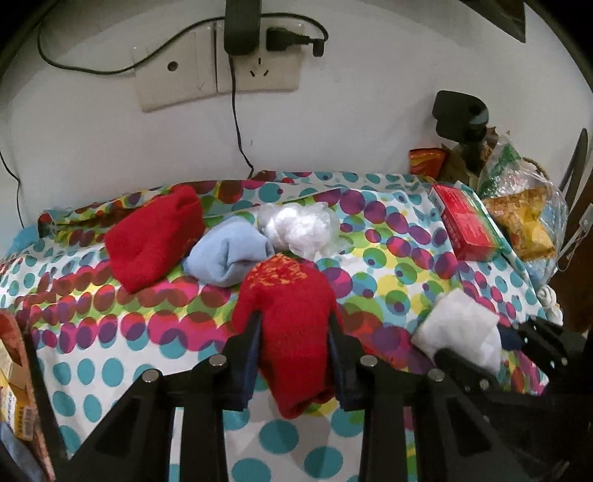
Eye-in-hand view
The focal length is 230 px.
Which sits further from the lens, the spot at column 155, row 138 or the dotted cloth at column 111, row 334? spot at column 155, row 138
Say the depth of the spot at column 223, row 194. I need it in centimeters. 23.7
Give me the depth of the spot at column 286, row 169. I need it in centimeters. 27.8
What's the depth to the spot at column 314, row 166, in centimeters? 28.4
